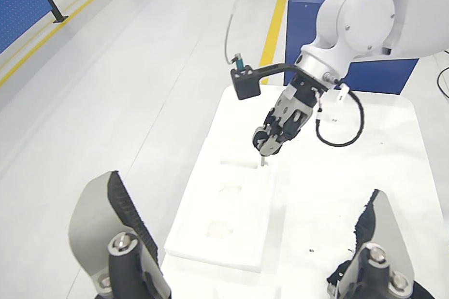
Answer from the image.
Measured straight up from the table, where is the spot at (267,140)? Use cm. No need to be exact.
18 cm
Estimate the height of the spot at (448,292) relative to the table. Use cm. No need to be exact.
0 cm
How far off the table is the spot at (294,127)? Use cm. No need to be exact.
21 cm
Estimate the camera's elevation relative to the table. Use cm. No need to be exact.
50 cm
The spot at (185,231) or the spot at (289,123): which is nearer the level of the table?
the spot at (185,231)
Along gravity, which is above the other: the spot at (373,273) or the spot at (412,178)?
the spot at (373,273)
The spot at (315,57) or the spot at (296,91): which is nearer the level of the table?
the spot at (296,91)
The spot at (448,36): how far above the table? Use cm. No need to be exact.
32 cm
